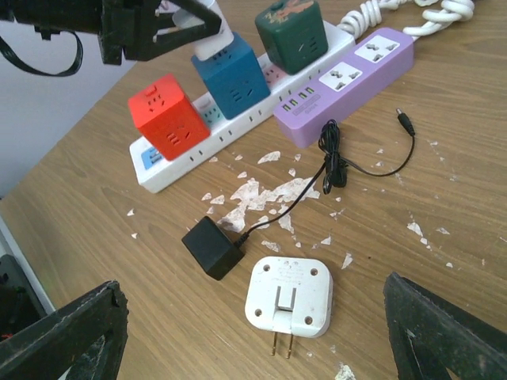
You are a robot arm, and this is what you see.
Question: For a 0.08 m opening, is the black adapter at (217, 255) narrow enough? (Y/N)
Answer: Y.

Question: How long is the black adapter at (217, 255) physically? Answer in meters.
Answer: 0.053 m.

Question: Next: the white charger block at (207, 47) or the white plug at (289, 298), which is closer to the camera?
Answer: The white plug.

